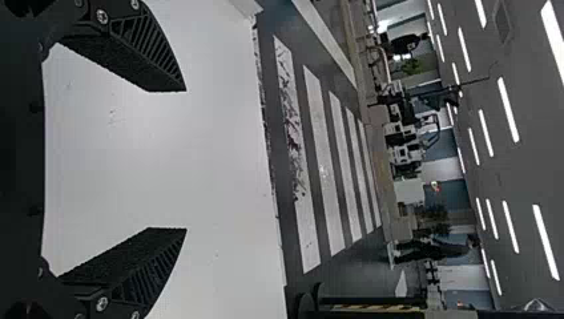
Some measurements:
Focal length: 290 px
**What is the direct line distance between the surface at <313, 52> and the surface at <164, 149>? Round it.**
390 centimetres.

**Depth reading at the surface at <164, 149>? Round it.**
43 centimetres.

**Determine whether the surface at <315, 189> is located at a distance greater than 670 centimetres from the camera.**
No.

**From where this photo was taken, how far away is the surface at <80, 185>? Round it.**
32 centimetres.

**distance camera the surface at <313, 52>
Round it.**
400 centimetres.

